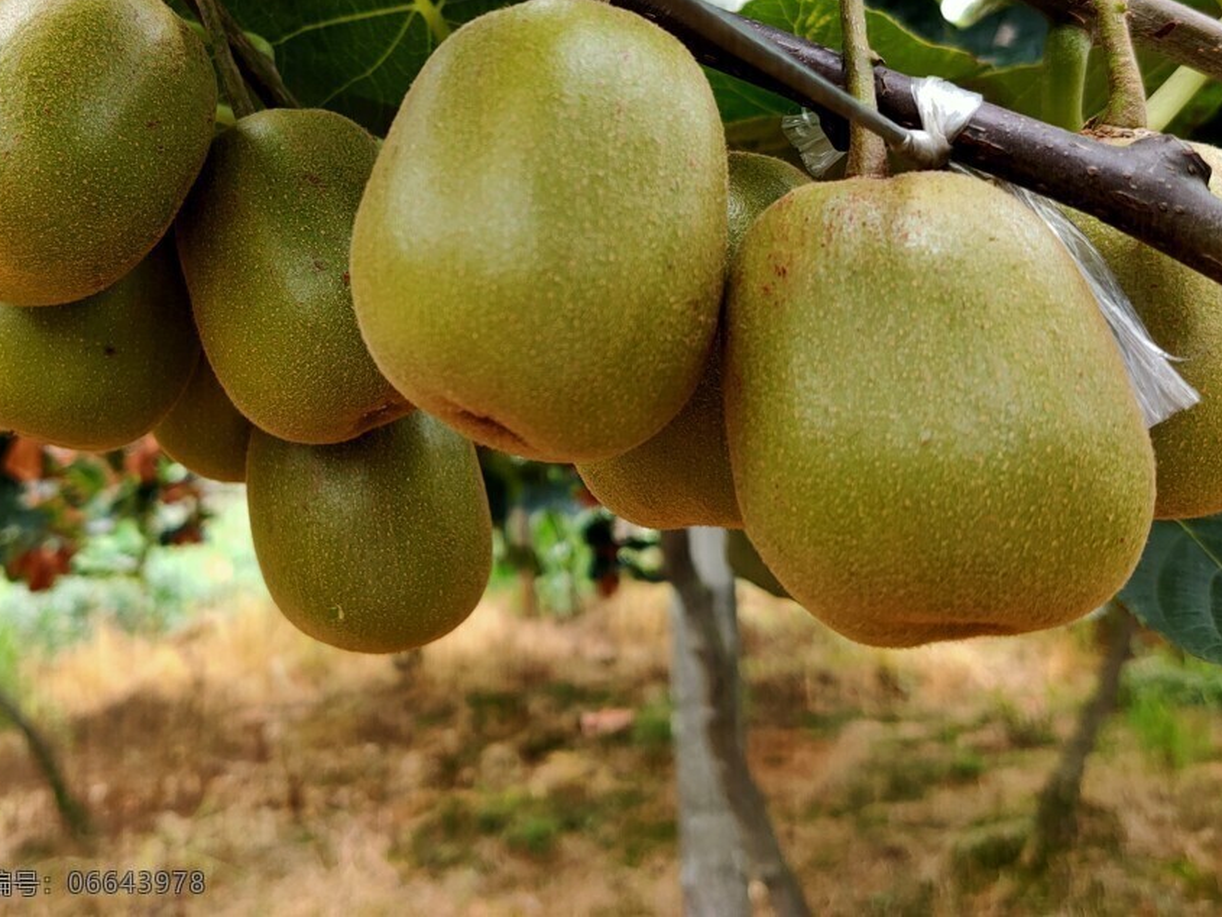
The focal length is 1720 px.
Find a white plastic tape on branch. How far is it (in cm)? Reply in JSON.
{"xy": [1091, 263], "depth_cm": 26.1}
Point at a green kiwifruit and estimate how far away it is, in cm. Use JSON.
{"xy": [932, 412], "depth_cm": 22.3}
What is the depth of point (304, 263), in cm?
30.1
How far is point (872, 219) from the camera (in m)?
0.236
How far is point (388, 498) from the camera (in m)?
0.324
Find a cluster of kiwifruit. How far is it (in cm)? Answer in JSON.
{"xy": [557, 320], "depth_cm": 22.7}
